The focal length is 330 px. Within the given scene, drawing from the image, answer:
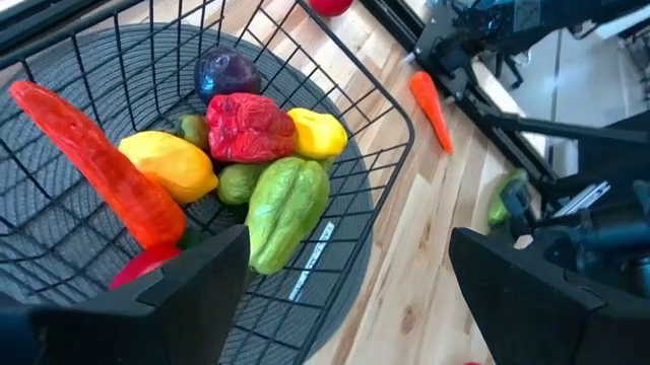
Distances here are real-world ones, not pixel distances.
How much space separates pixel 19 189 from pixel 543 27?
0.543m

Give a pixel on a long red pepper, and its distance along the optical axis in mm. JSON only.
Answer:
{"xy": [96, 161], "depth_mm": 205}

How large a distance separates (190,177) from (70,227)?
0.099 metres

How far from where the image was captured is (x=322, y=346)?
1.109 feet

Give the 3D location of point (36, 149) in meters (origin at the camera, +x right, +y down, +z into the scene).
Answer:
(-0.228, -0.028, 0.255)

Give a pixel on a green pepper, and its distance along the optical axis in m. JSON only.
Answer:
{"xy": [284, 207], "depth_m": 0.259}

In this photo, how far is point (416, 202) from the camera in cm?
47.6

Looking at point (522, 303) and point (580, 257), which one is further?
point (580, 257)

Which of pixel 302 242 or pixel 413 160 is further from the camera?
pixel 413 160

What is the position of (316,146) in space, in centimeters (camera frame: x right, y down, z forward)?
(-1.0, -3.7, 31.2)

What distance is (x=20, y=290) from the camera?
0.754ft

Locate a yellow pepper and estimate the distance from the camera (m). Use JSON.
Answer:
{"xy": [174, 165], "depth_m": 0.259}

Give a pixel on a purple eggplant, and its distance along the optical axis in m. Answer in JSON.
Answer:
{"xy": [229, 74], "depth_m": 0.305}

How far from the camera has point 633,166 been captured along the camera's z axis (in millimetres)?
564

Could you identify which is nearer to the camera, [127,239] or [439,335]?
[127,239]

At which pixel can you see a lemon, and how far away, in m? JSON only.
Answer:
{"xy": [317, 134], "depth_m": 0.312}

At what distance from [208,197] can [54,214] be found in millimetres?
117

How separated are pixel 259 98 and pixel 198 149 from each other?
0.067 metres

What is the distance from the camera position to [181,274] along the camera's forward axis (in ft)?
0.229

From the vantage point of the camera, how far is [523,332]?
0.075m

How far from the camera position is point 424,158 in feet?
1.685

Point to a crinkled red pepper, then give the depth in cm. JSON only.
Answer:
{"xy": [249, 128], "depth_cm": 26.7}

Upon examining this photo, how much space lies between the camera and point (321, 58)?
45.6cm
